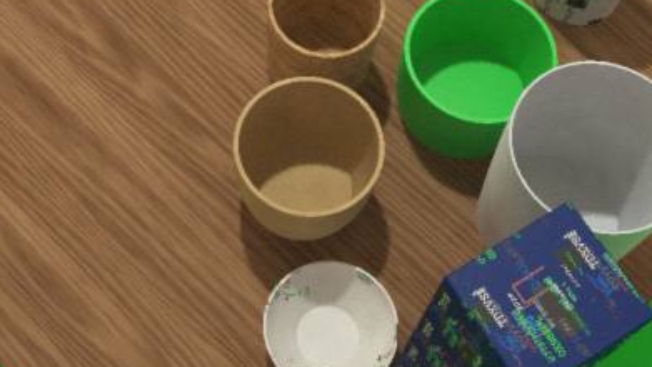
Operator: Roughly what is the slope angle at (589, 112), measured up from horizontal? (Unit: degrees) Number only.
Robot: 87
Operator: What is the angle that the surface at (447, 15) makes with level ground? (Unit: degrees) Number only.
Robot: 88
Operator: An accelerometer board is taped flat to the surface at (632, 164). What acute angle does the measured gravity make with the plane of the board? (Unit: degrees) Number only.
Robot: 3
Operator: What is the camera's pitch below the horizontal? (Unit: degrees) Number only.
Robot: 69
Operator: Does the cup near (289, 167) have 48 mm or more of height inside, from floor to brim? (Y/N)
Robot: Y.
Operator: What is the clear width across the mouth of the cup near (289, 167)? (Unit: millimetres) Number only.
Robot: 89
